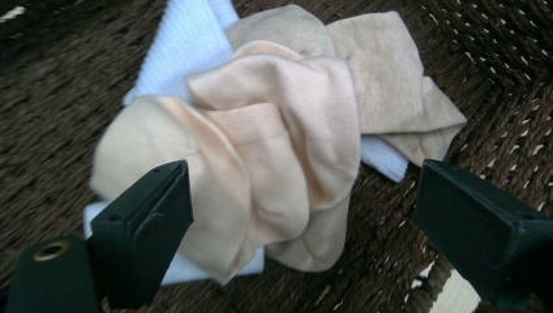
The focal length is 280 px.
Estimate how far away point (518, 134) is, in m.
0.171
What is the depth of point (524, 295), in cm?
6.5
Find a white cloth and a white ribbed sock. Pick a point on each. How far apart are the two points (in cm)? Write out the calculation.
White cloth: at (183, 271), depth ≈ 14.9 cm
White ribbed sock: at (381, 157), depth ≈ 19.1 cm
Gap in the image plane ≈ 13.5 cm
Depth gap = 19.1 − 14.9 = 4.2 cm
Distance = √(gap in the image plane² + depth gap²) = √(13.5² + 4.2²) = 14.1 cm
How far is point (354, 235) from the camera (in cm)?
18.8
